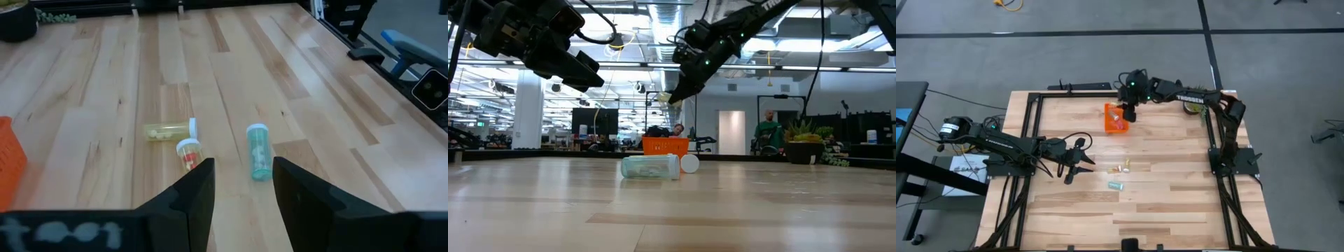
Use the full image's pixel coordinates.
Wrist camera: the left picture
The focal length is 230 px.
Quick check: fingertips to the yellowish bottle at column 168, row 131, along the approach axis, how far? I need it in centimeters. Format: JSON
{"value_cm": 16.4}
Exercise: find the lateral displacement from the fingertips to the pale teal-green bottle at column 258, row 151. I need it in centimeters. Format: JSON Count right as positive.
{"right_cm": 2.6}
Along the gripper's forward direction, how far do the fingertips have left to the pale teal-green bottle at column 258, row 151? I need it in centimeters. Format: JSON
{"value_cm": 13.3}
